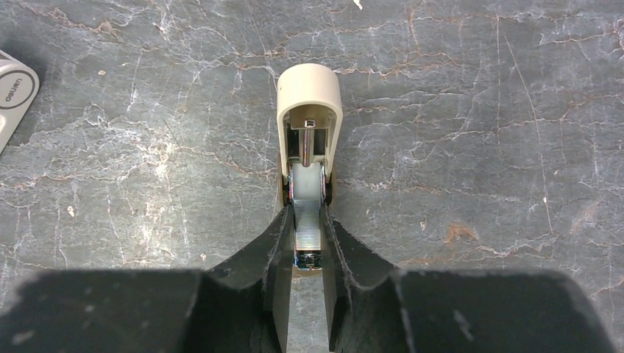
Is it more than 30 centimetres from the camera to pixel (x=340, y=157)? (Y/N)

N

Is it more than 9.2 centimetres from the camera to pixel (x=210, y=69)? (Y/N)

Y

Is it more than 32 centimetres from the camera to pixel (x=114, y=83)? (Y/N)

N

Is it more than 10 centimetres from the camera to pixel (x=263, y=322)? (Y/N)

N

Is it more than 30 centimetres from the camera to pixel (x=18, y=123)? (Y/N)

N

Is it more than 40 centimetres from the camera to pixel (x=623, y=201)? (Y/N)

N

